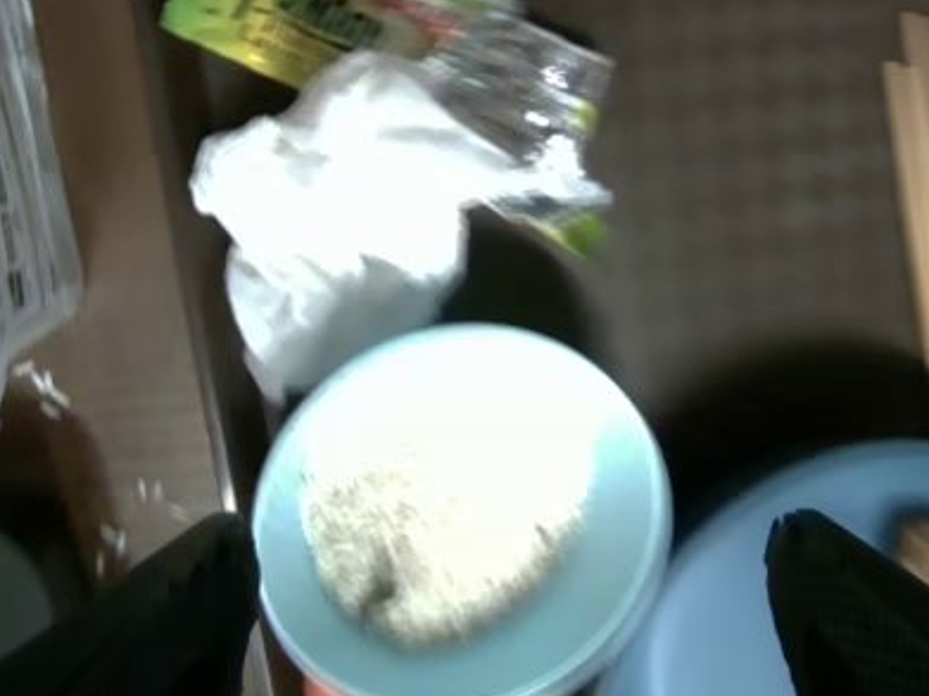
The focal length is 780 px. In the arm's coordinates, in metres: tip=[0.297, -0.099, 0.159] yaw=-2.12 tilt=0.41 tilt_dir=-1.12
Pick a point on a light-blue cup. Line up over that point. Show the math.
Light-blue cup: at (493, 374)
Spot straight below the gripper: (410, 353)
Error right in the image ≈ 0.025 m
Error up in the image ≈ -0.010 m
Image right, in the arm's axes = (cos(yaw), sin(yaw)) = (cos(-2.12), sin(-2.12)) = (-0.522, -0.853)
Image up, in the arm's axes = (-sin(yaw), cos(yaw)) = (0.853, -0.522)
Move = error right · image right + error up · image up = 0.025 · (-0.522, -0.853) + (-0.010) · (0.853, -0.522) = (-0.022, -0.016) m
Goal = tip + move = (0.297, -0.099) + (-0.022, -0.016) = (0.275, -0.115) m
Length of the move = √((-0.022)² + (-0.016)²) = 0.027 m
Lined up already (within 0.02 m)? 0.027 ≥ 0.02, so no
